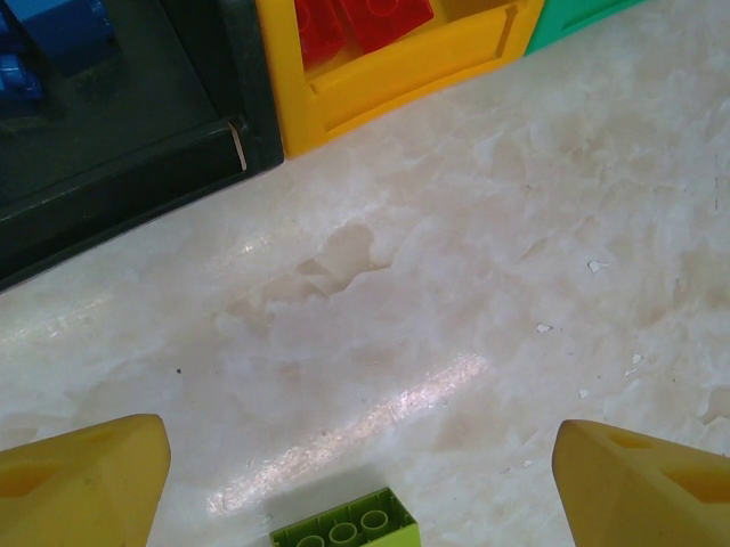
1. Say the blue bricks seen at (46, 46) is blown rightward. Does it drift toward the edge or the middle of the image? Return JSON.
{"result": "the middle"}
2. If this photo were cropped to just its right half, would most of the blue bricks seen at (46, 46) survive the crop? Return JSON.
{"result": "no"}
